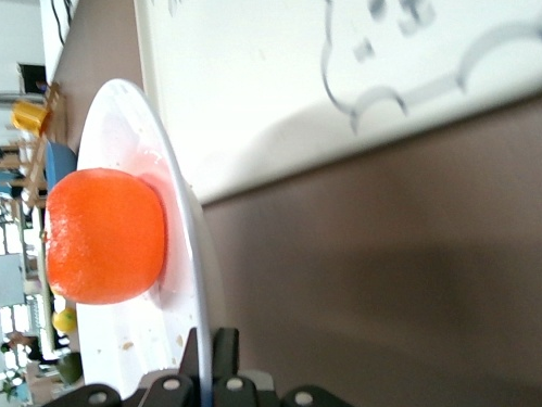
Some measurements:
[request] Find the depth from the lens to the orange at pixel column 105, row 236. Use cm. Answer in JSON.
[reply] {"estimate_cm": 19.3}
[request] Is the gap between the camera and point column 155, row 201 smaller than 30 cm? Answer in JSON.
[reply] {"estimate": true}
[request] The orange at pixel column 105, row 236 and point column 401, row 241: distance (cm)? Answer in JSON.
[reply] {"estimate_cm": 13.5}
